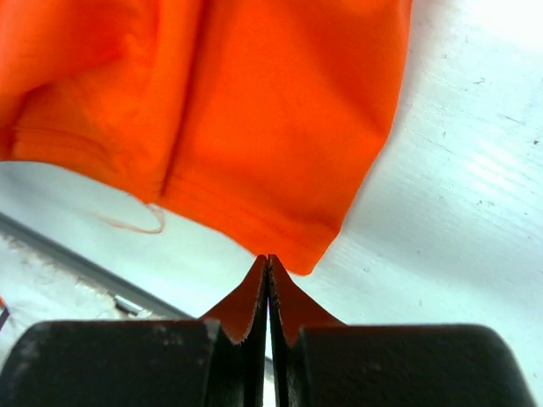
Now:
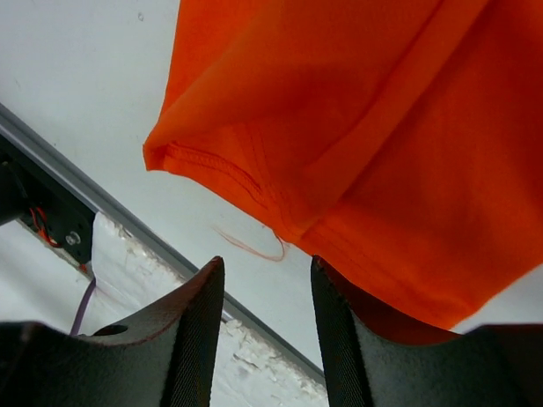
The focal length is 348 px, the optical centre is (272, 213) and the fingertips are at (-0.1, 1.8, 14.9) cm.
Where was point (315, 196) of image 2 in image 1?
[154, 145]
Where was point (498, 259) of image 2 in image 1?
[336, 172]
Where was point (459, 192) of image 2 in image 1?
[282, 110]
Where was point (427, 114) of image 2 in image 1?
[225, 32]
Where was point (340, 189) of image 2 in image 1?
[171, 131]
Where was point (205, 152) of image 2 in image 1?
[53, 130]
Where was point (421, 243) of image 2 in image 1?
[267, 173]
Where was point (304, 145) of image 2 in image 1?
[126, 92]
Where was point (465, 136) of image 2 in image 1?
[265, 47]
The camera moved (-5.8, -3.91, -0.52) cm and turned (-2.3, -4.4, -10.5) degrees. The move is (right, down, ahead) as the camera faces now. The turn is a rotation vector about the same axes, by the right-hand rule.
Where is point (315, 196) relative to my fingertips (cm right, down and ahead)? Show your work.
Match in image 1: (154, 145)
Lens distortion: small
Without the rotation = (154, 145) rotated by (2.3, 4.4, 10.5) degrees = (197, 114)
Disparity in x = 197 - 315 = -118 px
Pixels from centre = 197 - 272 = -75 px
Depth = (focal length × move right - pixels from centre × move ahead) / disparity = (348 × (-5.8) - (-75) × (-0.52)) / (-118) = (-2018.4 - 39) / (-118) = -2057.4 / (-118) = 17.4 cm
Right of the camera = (x - centre x) × depth / focal length = (315 - 272) × 17.4 / 348 = 2.1 cm
Down from the camera = (y - centre y) × depth / focal length = (196 - 213) × 17.4 / 348 = -0.8 cm
Offset = (right, down, depth) - fingertips = (2.1, -0.8, 17.4) - (-0.1, 1.8, 14.9) = (2.2, -2.6, 2.5) cm
If I closed now, would that point be between the fingertips? no
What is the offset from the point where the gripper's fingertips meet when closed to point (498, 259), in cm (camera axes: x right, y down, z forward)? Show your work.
Match in image 1: (336, 172)
Lens distortion: small
Without the rotation = (336, 172) rotated by (2.3, 4.4, 10.5) degrees = (372, 172)
Disparity in x = 372 - 498 = -126 px
Pixels from centre = 372 - 272 = 100 px
Depth = (focal length × move right - pixels from centre × move ahead) / disparity = (348 × (-5.8) - 100 × (-0.52)) / (-126) = (-2018.4 - (-52)) / (-126) = -1966.4 / (-126) = 15.6 cm
Right of the camera ≈ 10.3 cm
Down from the camera ≈ 2.1 cm
Offset = (right, down, depth) - fingertips = (10.3, 2.1, 15.6) - (-0.1, 1.8, 14.9) = (10.4, 0.3, 0.7) cm
If I closed now, would that point be between the fingertips? no
